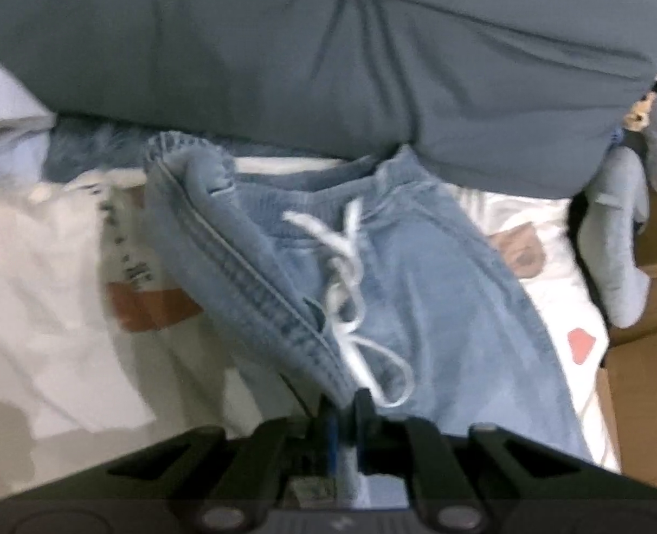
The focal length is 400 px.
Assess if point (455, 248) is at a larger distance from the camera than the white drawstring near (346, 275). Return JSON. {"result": true}
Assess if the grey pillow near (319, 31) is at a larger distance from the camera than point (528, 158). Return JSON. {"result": false}
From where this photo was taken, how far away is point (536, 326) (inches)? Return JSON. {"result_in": 17.6}
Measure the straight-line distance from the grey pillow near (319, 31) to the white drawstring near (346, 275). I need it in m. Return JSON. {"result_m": 0.200}
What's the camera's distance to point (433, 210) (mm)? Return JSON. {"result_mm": 432}
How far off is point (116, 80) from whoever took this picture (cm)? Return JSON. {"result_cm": 25.8}
